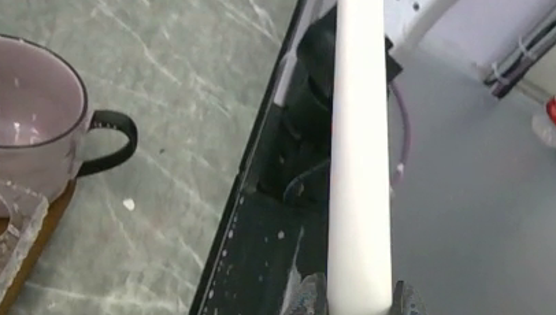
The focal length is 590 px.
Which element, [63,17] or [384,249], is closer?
[384,249]

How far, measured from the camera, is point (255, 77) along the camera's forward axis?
2.155ft

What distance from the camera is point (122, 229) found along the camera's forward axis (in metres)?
0.494

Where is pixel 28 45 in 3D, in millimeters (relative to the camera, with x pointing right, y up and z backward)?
(-154, 68, -420)

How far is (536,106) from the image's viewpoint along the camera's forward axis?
84.9 centimetres

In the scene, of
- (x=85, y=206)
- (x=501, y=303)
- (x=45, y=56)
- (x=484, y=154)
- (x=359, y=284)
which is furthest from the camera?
(x=484, y=154)

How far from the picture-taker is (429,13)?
0.497 meters

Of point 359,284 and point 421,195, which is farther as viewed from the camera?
point 421,195

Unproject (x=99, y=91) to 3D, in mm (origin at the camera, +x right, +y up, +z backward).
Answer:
(-152, 56, -568)

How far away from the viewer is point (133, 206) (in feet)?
1.672

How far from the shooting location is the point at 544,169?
0.776 meters

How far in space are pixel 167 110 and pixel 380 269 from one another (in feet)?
1.598

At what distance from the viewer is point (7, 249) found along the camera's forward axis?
13.51 inches

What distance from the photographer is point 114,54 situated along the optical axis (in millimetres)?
601

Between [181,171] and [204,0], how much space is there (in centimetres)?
23.9

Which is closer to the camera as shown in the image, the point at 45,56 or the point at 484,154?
the point at 45,56

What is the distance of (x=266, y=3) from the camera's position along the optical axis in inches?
29.23

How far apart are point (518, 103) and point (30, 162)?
0.691m

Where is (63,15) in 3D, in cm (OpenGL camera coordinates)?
(-19.0, 12.6, -60.6)

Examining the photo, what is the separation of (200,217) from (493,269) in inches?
12.82

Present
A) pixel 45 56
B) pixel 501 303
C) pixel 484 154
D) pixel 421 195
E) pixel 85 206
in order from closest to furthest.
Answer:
pixel 45 56 → pixel 85 206 → pixel 501 303 → pixel 421 195 → pixel 484 154

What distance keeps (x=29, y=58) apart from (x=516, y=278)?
510 mm

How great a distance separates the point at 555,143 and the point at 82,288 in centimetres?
65.6
